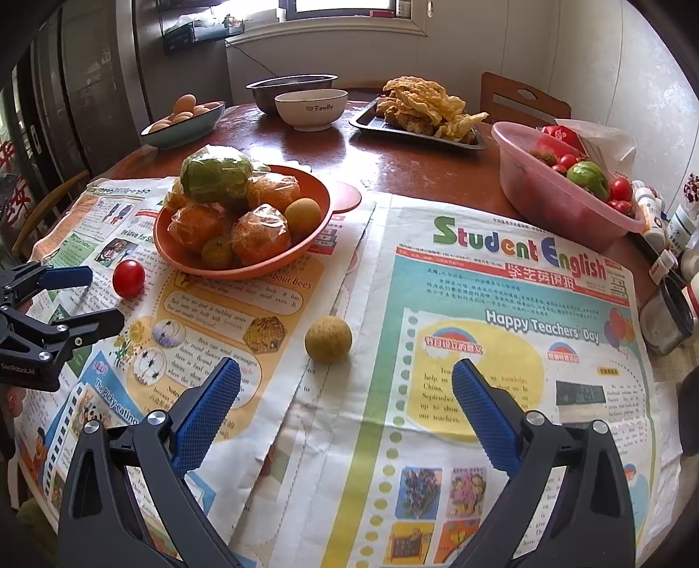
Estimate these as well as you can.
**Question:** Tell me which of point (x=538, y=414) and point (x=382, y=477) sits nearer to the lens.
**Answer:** point (x=538, y=414)

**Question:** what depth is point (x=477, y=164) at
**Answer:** roughly 30.4 centimeters

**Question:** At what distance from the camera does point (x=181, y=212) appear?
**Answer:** roughly 16.2 centimeters

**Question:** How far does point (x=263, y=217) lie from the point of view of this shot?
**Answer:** roughly 15.9 centimeters

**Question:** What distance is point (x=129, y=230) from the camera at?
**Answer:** roughly 21.1 centimeters

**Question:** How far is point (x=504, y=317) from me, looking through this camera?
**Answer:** roughly 15.1 centimeters

